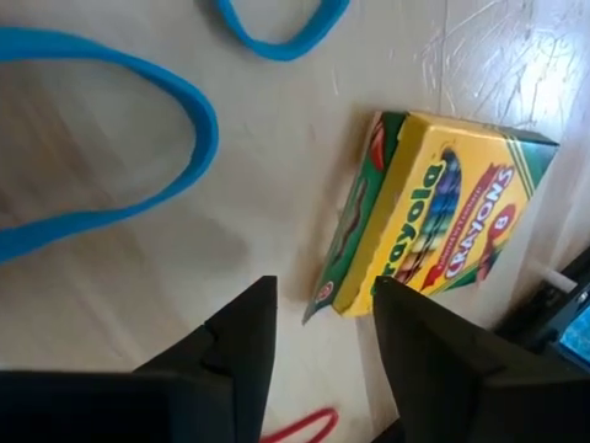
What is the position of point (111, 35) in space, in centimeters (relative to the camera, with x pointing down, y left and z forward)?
(-3.0, 3.0, 6.5)

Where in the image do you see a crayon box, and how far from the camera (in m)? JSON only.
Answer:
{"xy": [435, 215], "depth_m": 0.137}

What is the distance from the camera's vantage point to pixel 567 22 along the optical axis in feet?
0.468

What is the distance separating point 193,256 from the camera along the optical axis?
0.324 ft

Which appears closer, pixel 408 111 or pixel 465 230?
pixel 408 111

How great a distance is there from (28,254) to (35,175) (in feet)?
0.054

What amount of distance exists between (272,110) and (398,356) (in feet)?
0.200

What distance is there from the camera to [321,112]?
0.323 feet

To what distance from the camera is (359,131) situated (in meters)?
0.110

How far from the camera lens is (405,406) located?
85 millimetres

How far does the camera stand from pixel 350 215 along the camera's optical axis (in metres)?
0.124

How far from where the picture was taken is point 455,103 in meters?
0.129

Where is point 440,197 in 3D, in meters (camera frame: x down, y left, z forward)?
(-0.008, -0.048, 0.133)

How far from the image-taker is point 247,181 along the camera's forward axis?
3.79 inches

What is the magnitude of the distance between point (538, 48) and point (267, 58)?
0.365 feet

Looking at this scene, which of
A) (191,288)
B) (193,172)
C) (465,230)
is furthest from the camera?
(465,230)

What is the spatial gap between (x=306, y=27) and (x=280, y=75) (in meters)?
0.011

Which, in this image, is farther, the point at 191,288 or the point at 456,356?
the point at 191,288
